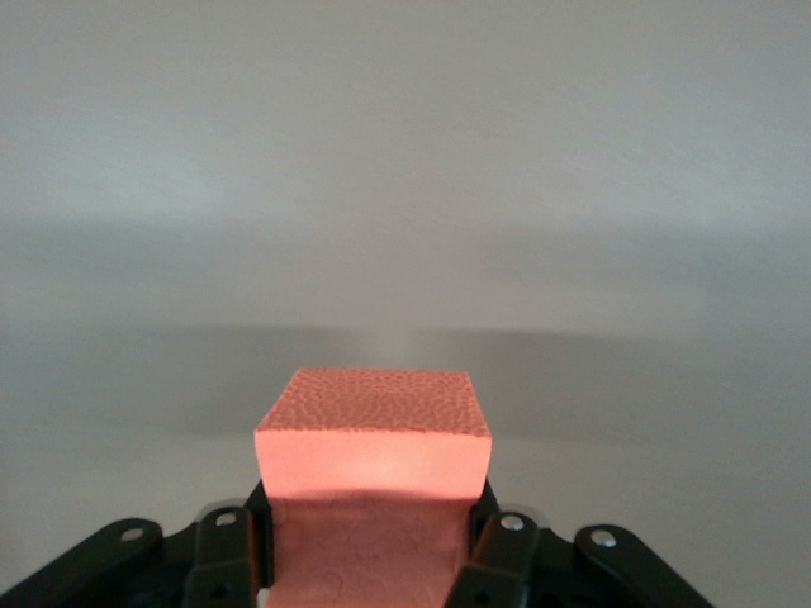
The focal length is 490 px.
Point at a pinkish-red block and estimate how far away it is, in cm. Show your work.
Position in the image: (373, 455)
Opposite edges: (265, 488), (482, 488)
Size in pixels = 482 - 265 = 217 px
Actual size ≈ 5.4 cm
Depth = focal length * actual size / size in pixels = 490 * 5.4 / 217 = 12.2 cm
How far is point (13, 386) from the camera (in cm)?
30.5
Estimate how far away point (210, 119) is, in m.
0.272
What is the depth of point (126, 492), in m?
0.315
